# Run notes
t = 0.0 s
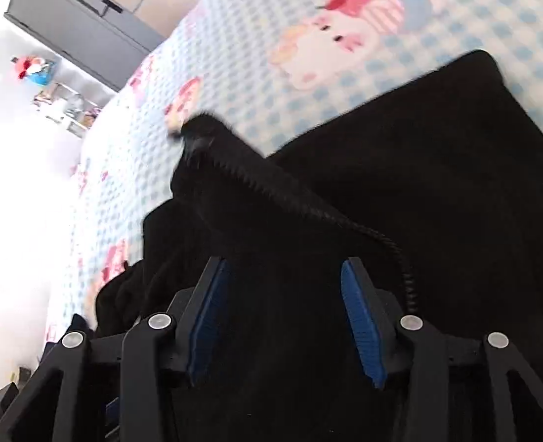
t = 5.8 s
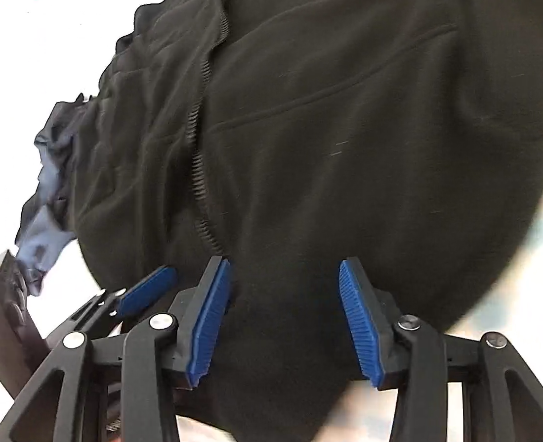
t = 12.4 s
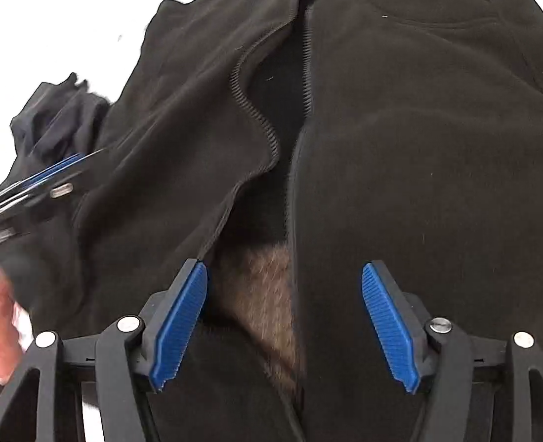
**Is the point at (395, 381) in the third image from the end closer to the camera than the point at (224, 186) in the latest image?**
Yep.

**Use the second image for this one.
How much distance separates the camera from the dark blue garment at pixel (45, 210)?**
About 475 millimetres.

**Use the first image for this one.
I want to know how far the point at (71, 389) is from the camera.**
About 53 millimetres.

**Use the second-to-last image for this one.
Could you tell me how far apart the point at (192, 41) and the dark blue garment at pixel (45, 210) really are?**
About 423 millimetres.

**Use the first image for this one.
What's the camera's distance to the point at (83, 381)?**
About 57 millimetres.

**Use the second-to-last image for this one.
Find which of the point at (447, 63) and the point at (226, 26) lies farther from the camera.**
The point at (226, 26).

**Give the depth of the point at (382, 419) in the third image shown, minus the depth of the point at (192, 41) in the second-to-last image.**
-187 millimetres.

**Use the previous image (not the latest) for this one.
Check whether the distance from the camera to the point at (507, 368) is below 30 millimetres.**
Nope.

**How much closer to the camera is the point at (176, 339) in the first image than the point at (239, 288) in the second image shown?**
117 millimetres.

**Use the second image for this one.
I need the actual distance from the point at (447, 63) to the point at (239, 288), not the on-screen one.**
About 189 millimetres.

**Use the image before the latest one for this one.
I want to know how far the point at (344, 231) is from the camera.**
About 162 millimetres.

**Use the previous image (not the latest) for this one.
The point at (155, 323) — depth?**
About 81 millimetres.

